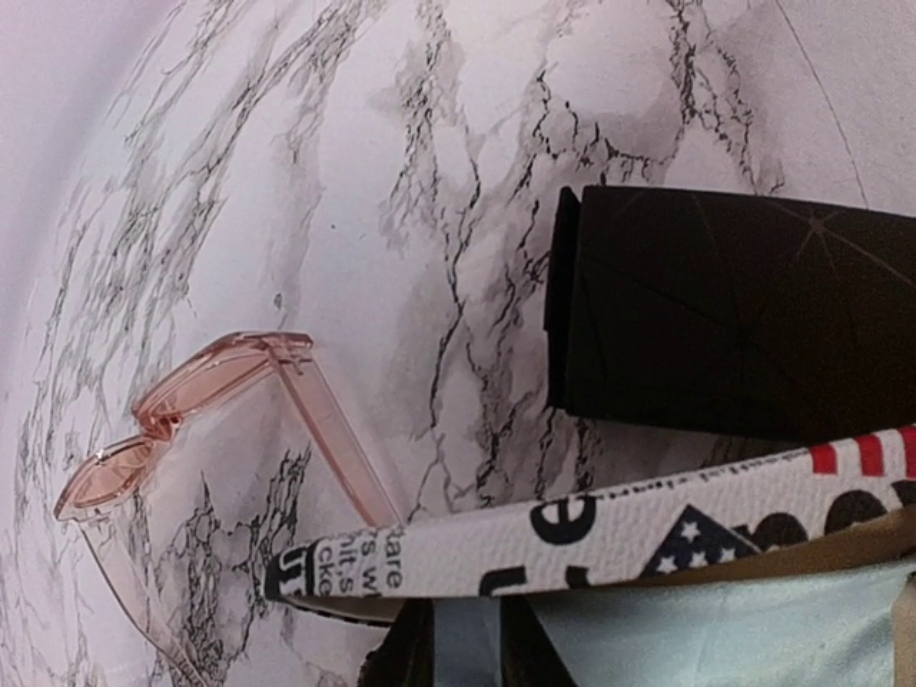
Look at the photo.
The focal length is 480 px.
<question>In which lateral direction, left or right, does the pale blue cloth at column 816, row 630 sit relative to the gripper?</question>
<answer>right</answer>
